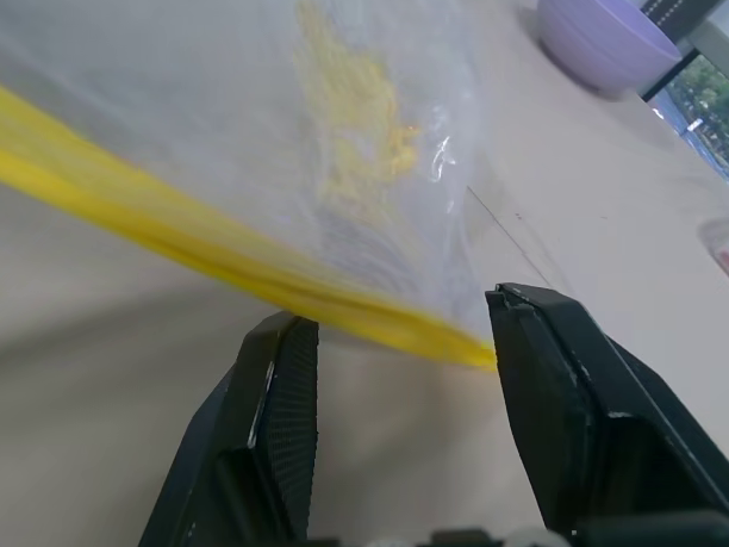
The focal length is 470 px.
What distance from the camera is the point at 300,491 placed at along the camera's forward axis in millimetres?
74

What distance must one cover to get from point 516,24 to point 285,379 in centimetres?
48.9

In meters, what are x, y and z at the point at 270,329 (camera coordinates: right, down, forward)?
(-0.017, 0.010, 0.083)

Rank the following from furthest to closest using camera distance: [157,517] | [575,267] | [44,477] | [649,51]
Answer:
[649,51]
[575,267]
[44,477]
[157,517]

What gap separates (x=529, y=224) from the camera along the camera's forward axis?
0.224 m

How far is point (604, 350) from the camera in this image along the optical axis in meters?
0.067

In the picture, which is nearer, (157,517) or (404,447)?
(157,517)

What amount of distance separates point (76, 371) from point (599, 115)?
45.1 centimetres

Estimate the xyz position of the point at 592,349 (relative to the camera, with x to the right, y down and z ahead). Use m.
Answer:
(0.033, 0.011, 0.067)

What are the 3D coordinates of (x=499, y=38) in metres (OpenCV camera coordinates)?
(0.116, -0.202, 0.398)

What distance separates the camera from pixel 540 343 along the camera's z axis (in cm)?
7.2

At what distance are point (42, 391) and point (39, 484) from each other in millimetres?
17

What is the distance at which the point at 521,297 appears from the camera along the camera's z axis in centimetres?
8.5

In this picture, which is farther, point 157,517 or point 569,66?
point 569,66

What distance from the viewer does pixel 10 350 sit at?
3.57 inches

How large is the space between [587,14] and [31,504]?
46.4 centimetres

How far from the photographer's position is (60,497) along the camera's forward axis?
81 mm

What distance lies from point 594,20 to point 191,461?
1.466ft

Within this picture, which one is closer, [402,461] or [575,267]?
[402,461]

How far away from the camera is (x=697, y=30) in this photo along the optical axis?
0.633 meters

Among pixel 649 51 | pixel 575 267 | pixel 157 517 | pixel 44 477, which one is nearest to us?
pixel 157 517

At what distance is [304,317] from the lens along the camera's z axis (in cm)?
9.1

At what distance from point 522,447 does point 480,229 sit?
128 mm
